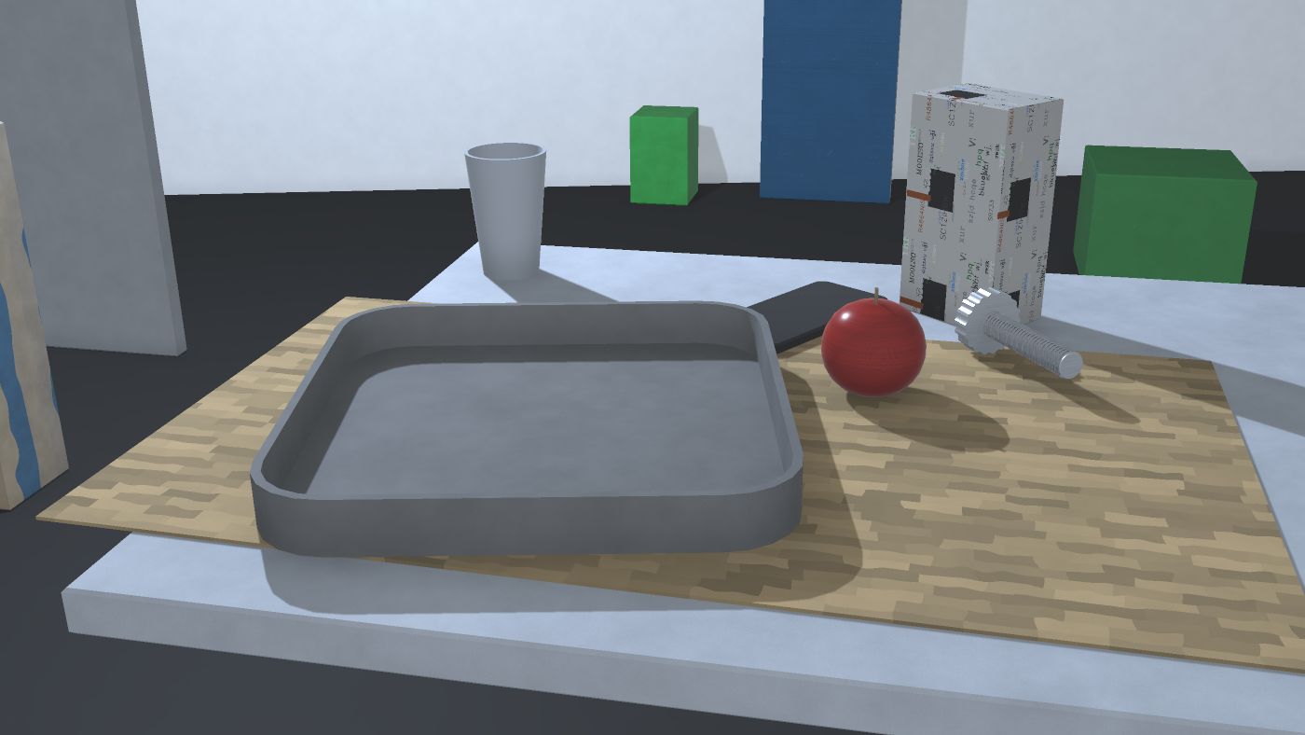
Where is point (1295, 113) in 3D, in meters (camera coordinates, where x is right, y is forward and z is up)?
(2.120, 4.404, 0.838)

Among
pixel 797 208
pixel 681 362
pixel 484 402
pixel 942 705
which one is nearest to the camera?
pixel 942 705

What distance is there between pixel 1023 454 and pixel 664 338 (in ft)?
0.96

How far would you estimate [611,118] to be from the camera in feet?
14.05

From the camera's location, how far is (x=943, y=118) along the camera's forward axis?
1009mm

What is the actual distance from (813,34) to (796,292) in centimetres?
304.4

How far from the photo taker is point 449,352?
3.248 feet

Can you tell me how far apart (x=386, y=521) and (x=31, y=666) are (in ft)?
4.55

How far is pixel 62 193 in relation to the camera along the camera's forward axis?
285.4cm

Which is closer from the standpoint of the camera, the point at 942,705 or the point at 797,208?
the point at 942,705

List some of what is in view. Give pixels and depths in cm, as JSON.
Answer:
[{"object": "bolt", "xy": [1002, 327], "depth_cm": 95.4}, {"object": "cup", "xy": [508, 206], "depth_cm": 113.5}]

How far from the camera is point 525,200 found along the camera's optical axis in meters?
1.14

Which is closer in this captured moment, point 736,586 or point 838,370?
point 736,586

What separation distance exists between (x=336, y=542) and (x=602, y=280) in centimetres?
49.9

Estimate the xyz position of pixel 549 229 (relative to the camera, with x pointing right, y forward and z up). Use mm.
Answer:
(-299, 3875, 399)

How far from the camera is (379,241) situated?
3.78 metres

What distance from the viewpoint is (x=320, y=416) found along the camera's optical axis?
0.88m

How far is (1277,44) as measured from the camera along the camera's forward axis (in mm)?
4316
